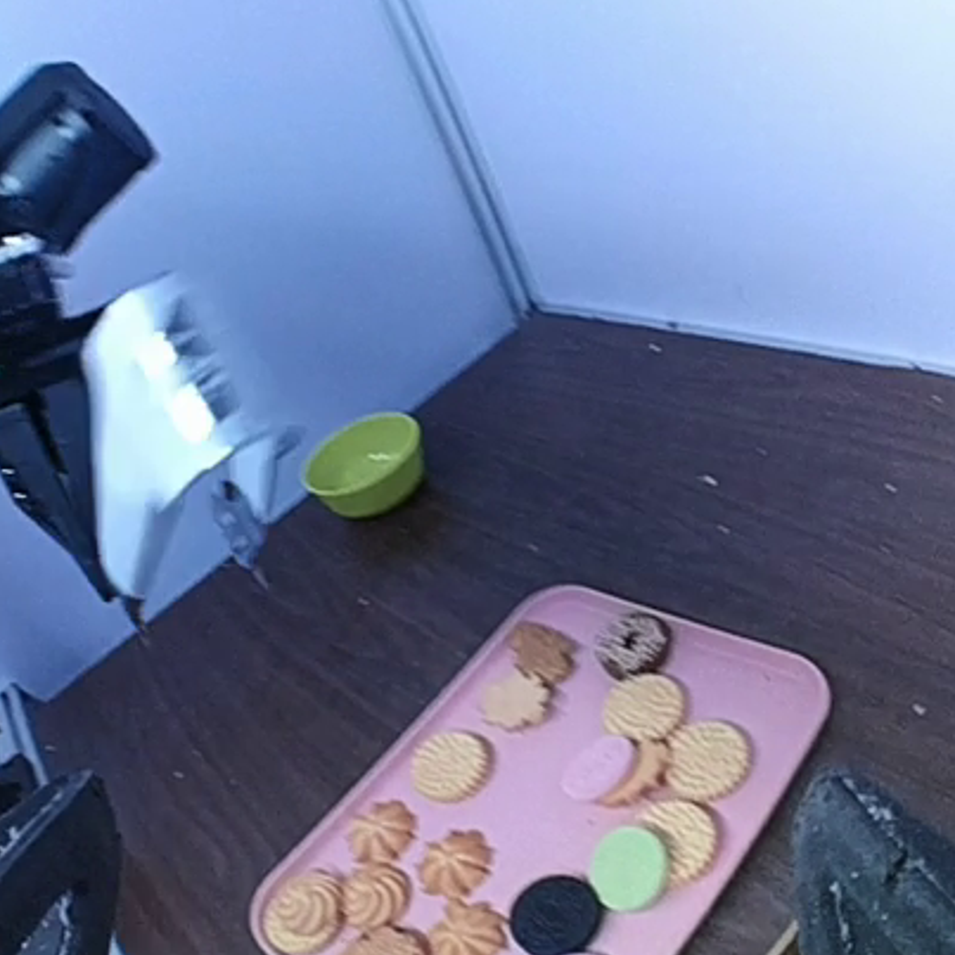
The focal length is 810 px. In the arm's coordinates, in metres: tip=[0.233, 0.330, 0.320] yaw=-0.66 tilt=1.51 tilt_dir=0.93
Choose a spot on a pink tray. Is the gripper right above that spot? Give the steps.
Pink tray: pixel (742, 681)
Going straight down, the gripper lands: below the picture
Error right in the picture ~ 0.063 m
Error up in the picture ~ 0.243 m
Picture right, in the arm's axes = (cos(yaw), sin(yaw)) = (cos(-0.66), sin(-0.66)) = (0.790, -0.613)
Picture up, in the arm's axes = (-sin(yaw), cos(yaw)) = (0.613, 0.790)
Move = error right * picture right + error up * picture up = 0.063 * (0.790, -0.613) + 0.243 * (0.613, 0.790) = (0.199, 0.153) m
Goal = tip + move = (0.233, 0.330) + (0.199, 0.153) = (0.432, 0.483) m
Length of the move = sqrt(0.199**2 + 0.153**2) = 0.251 m
Lined up (within 0.02 m)? 0.251 >= 0.02, so no
